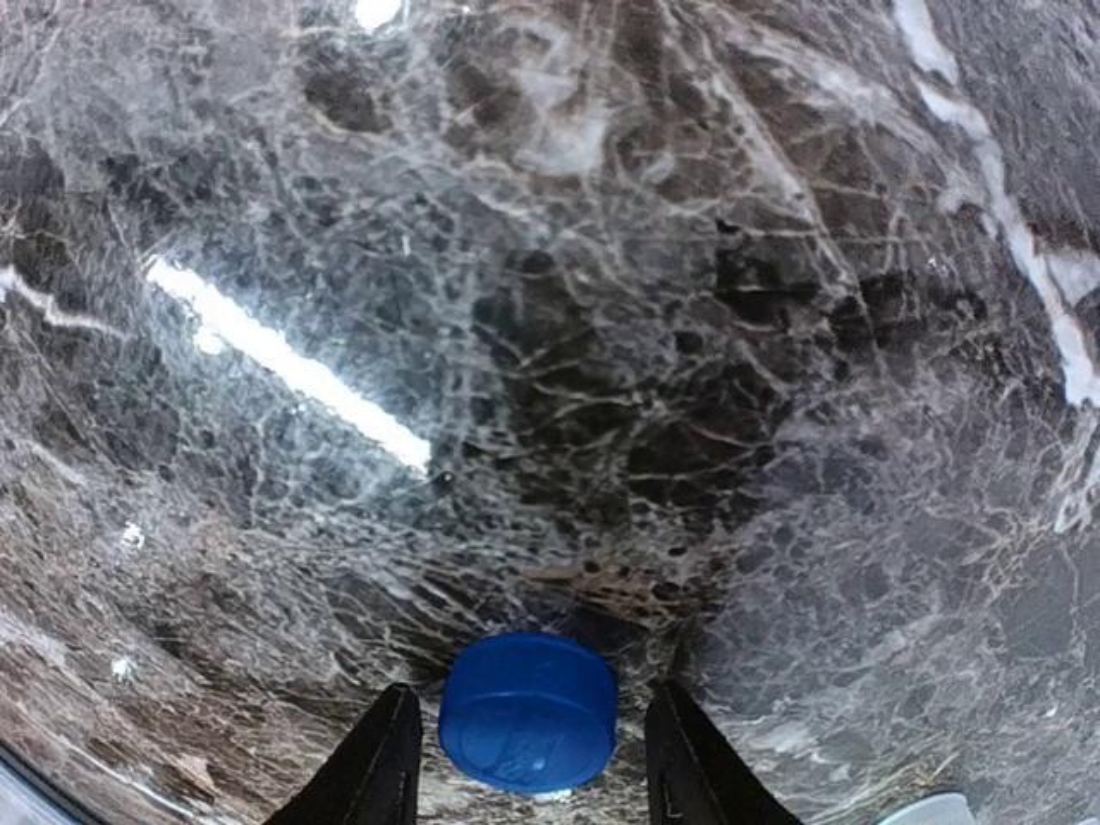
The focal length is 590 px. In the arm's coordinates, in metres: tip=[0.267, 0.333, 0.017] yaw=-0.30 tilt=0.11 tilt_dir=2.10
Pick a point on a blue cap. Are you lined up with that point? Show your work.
Blue cap: pixel (528, 708)
Spot straight below the gripper: (535, 712)
Gap right in the image ~ -0.001 m
Gap up in the image ~ 0.012 m
Image right, in the arm's axes = (cos(yaw), sin(yaw)) = (cos(-0.30), sin(-0.30)) = (0.955, -0.296)
Image up, in the arm's axes = (-sin(yaw), cos(yaw)) = (0.296, 0.955)
Move = gap right * image right + gap up * image up = -0.001 * (0.955, -0.296) + 0.012 * (0.296, 0.955) = (0.003, 0.012) m
Goal = tip + move = (0.267, 0.333) + (0.003, 0.012) = (0.270, 0.345) m
Length of the move = sqrt(0.003**2 + 0.012**2) = 0.012 m
Lined up (within 0.02 m)? 0.012 < 0.02, so yes
